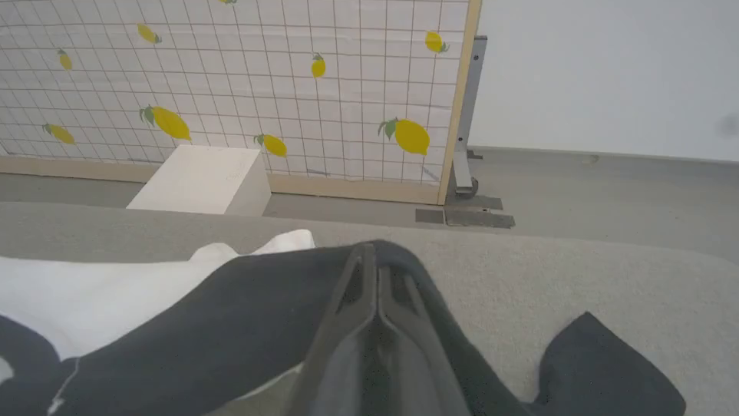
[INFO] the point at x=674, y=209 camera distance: 988 mm
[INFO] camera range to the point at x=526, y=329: 329 mm
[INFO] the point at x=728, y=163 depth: 1112 mm
